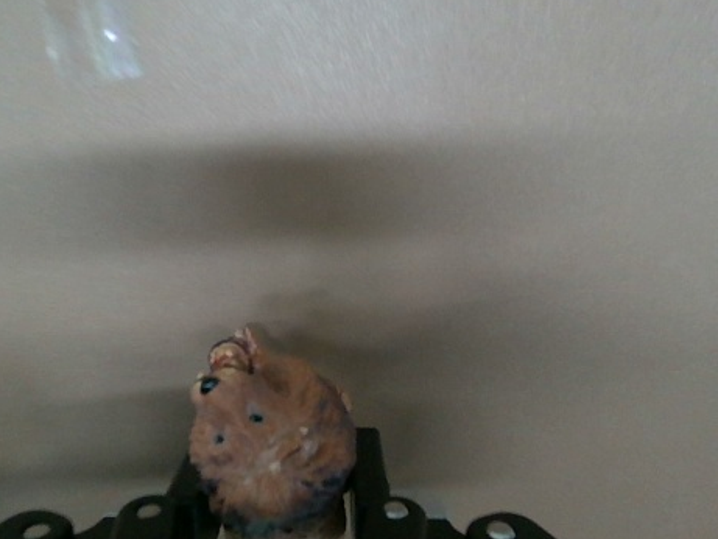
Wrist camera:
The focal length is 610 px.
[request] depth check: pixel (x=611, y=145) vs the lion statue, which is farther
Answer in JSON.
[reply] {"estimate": "pixel (x=611, y=145)"}
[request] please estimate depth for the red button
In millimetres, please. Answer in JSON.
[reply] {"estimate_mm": null}
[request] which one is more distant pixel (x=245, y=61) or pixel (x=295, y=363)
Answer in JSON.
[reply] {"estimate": "pixel (x=245, y=61)"}
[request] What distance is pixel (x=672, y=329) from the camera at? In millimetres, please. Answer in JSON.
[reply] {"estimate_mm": 196}
